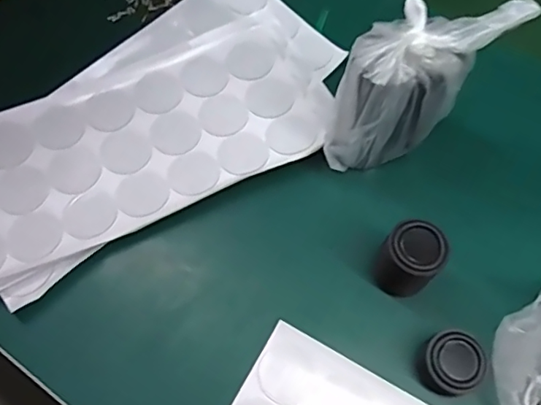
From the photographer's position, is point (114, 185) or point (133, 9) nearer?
point (114, 185)

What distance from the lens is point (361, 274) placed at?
389 millimetres

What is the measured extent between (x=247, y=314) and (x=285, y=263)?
0.045 m

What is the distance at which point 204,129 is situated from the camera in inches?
16.89

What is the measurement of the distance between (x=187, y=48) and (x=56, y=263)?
210mm

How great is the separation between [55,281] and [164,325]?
8.3 cm

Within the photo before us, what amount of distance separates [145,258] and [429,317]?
0.686 ft

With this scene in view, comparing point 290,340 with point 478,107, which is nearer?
point 290,340

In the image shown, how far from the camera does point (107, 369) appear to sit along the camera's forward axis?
36.0 cm

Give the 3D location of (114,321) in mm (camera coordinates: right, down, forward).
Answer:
(-108, 82, 369)

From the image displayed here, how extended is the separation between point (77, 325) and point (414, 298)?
0.238 meters

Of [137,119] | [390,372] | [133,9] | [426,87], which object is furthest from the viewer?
[133,9]

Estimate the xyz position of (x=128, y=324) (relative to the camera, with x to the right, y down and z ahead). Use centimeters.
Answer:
(-9.8, 8.4, 37.0)

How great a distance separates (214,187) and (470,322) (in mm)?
210

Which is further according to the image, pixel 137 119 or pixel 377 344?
pixel 137 119

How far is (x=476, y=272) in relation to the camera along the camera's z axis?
39.3 cm

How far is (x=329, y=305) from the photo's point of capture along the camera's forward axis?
38.4 cm

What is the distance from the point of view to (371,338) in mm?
381

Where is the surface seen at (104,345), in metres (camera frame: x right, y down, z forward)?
(-0.113, 0.097, 0.364)

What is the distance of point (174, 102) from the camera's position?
0.437m

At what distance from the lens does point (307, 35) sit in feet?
1.562

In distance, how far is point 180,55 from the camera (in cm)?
45.8

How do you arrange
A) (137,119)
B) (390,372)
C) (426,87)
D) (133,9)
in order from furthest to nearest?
(133,9) > (137,119) > (390,372) > (426,87)
